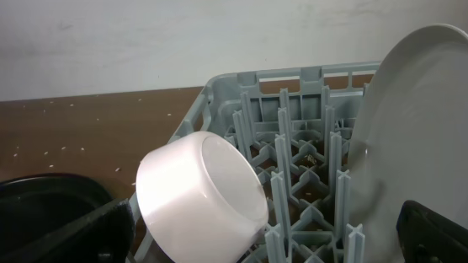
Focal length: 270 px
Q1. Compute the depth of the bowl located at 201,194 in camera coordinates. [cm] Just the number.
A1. 19.0

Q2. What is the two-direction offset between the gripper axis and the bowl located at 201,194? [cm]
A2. left by 4.2, then down by 5.9

